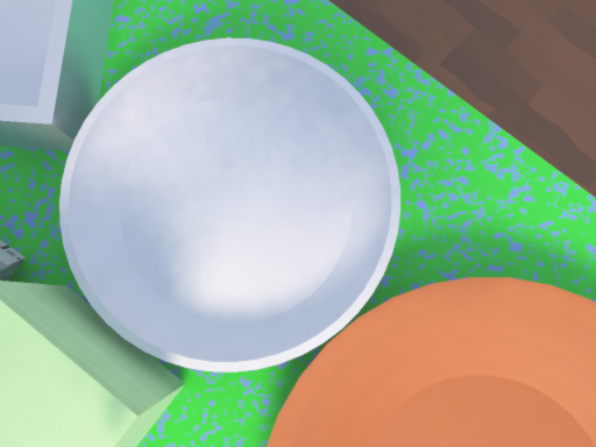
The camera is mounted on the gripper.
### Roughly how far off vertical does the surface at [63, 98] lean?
0 deg

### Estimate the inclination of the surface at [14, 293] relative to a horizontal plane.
90 deg

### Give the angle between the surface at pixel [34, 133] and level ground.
90 deg

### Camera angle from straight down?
9 deg

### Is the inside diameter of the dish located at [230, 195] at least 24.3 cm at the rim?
no

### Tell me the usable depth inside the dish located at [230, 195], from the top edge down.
1.8 cm

